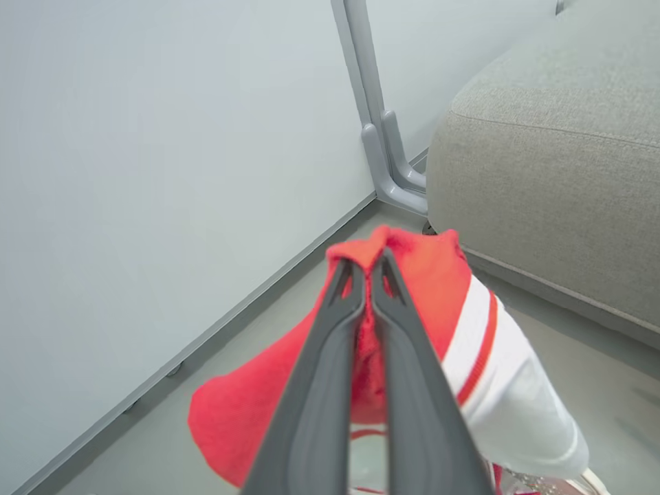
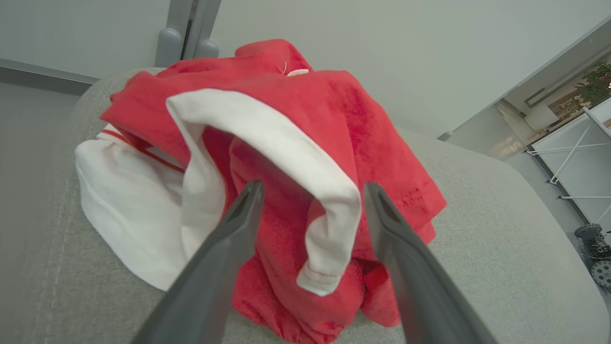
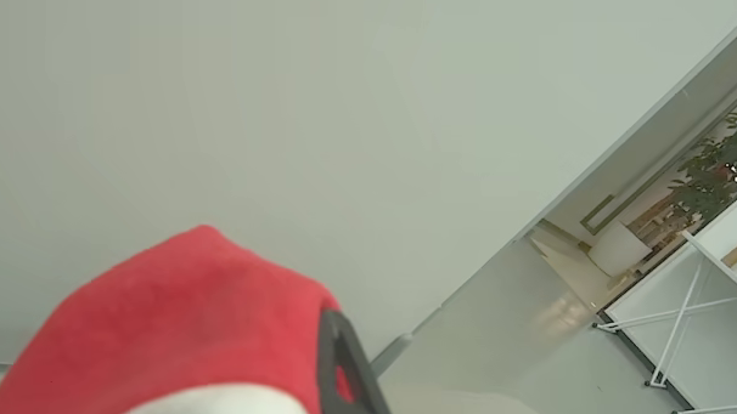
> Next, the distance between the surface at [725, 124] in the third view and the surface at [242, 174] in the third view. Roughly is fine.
168 inches
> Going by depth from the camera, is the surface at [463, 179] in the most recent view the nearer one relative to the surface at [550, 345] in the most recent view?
yes
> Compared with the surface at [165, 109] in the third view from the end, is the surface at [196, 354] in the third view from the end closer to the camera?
no
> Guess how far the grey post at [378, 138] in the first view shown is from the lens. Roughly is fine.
28 inches
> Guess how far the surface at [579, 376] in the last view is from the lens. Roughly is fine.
112 inches
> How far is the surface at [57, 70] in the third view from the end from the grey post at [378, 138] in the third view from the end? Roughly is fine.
21 inches
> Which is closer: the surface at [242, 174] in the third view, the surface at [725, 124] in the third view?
the surface at [242, 174] in the third view
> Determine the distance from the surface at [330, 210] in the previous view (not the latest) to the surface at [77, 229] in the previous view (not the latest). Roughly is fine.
7 inches
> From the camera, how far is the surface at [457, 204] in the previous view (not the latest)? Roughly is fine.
16 inches
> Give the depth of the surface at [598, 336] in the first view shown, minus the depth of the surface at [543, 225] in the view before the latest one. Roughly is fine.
-4 inches
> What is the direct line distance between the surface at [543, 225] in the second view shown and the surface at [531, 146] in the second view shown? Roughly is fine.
134 inches
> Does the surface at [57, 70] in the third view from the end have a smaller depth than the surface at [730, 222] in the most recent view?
yes
